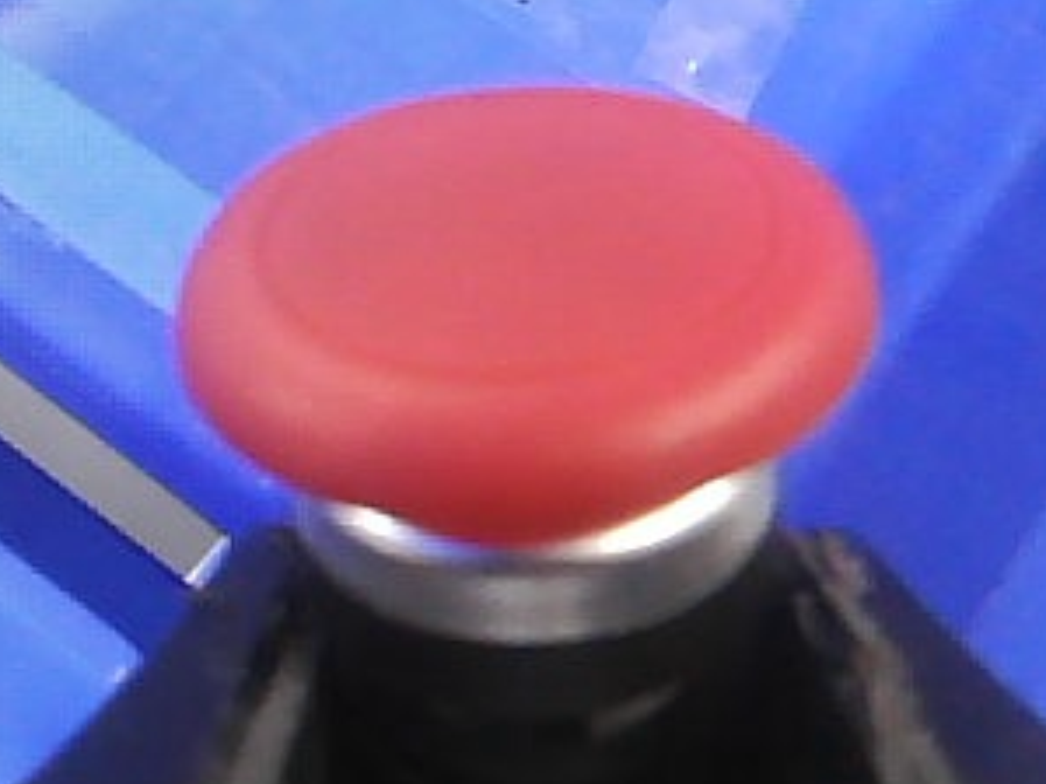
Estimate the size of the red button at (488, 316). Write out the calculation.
Actual span ≈ 3.9 cm
Endpoints: (180, 316), (876, 316)
Apparent span = 876 - 180 = 696 px
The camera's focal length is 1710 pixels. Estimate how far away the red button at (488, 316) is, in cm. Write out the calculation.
Depth = focal length · actual span / apparent span = 1710 · 3.9 / 696 = 9.6 cm
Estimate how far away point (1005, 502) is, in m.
0.38
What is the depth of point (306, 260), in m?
0.10
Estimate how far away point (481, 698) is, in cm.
9.9
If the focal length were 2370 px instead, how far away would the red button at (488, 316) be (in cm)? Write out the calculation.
Depth = focal length · actual span / apparent span = 2370 · 3.9 / 696 = 13.3 cm
